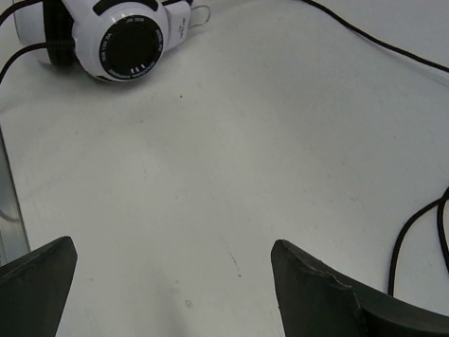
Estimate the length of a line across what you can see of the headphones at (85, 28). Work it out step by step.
Real span ≈ 17.2 cm
Opposite edges: (16, 28), (187, 28)
Span in pixels = 187 - 16 = 171 px
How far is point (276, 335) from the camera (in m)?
0.28
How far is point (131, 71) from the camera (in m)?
0.37
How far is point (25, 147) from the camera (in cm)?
36.2
